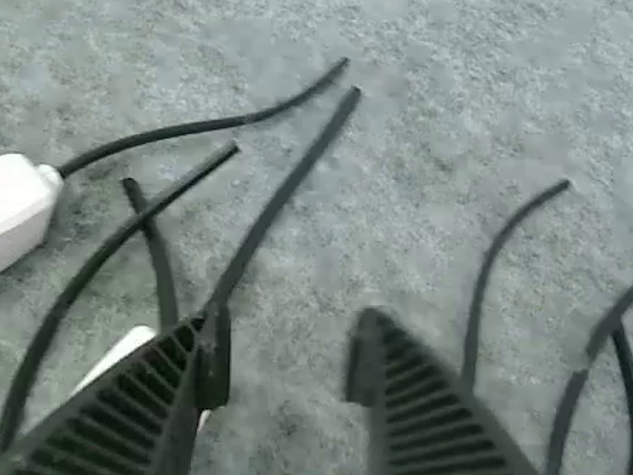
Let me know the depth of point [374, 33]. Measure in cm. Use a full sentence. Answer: In camera coordinates, point [374, 33] has a depth of 28.4 centimetres.
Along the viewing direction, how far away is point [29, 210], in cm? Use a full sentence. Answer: Point [29, 210] is at a depth of 16.3 centimetres.
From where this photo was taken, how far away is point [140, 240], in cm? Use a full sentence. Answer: The distance from the camera to point [140, 240] is 19.6 centimetres.
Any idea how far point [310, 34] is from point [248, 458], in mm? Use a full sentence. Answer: The direct distance between point [310, 34] and point [248, 458] works out to 174 millimetres.
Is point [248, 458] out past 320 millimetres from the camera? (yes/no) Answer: no
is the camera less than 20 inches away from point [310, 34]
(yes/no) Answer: yes
